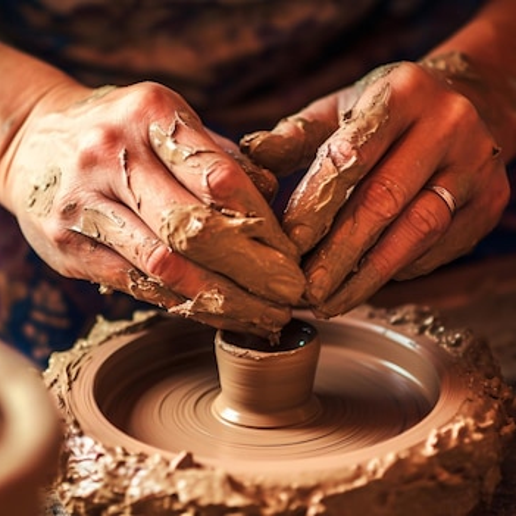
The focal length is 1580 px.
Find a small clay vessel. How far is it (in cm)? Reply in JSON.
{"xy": [268, 377], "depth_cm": 77.3}
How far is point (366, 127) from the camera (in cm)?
77.3
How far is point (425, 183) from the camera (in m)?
0.806
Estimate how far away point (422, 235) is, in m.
0.787
